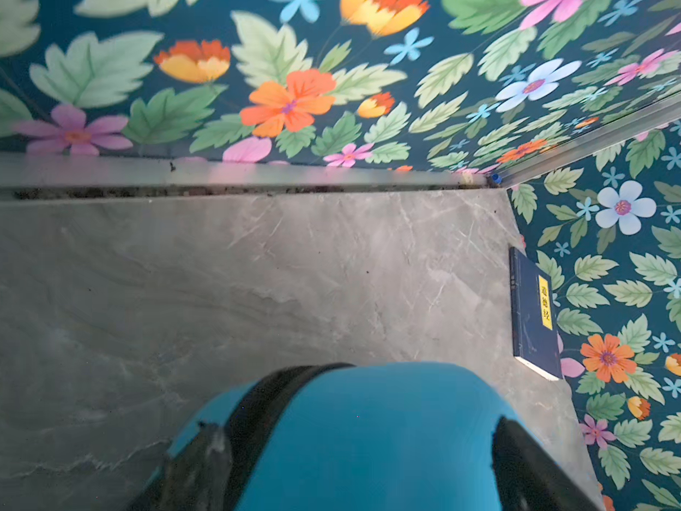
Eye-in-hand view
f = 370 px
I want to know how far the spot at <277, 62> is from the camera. From the lens, the spot at <277, 62> is about 227 mm away.
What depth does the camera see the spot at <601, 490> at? In this image, the depth of the spot at <601, 490> is roughly 709 mm.
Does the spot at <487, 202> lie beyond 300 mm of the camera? yes
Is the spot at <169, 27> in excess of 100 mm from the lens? yes
